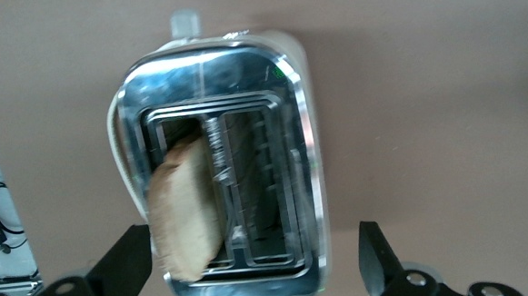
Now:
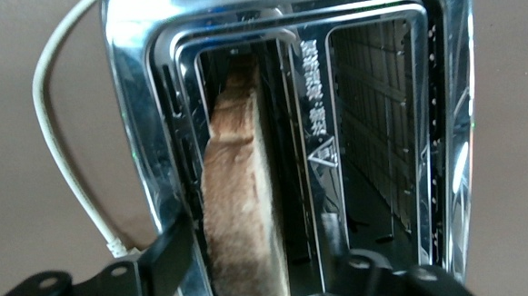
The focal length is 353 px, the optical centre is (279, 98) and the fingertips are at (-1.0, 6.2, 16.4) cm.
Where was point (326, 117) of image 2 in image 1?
[225, 156]
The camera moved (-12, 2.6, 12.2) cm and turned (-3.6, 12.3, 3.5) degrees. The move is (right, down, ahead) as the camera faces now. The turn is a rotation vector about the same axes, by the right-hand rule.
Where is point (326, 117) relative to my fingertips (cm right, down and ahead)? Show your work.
In image 1: (225, 156)
Lens distortion: small
Corrected for the turn = (225, 156) rotated by (3.6, -12.3, -3.5) degrees = (148, 142)
Parallax in x = 148 - 326 = -178 px
Pixels from centre = 148 - 279 = -131 px
Depth = (focal length × move right - pixels from centre × move ahead) / parallax = (353 × (-12) - (-131) × 12.2) / (-178) = (-4236 - (-1598.2)) / (-178) = -2637.8 / (-178) = 14.8 cm
Right of the camera = (x - centre x) × depth / focal length = (326 - 279) × 14.8 / 353 = 2.0 cm
Down from the camera = (y - centre y) × depth / focal length = (117 - 98) × 14.8 / 353 = 0.8 cm
Offset = (right, down, depth) - fingertips = (2.0, 0.8, 14.8) - (-1.0, 6.2, 16.4) = (3.0, -5.4, -1.6) cm
If I closed now, would that point be between the fingertips? no
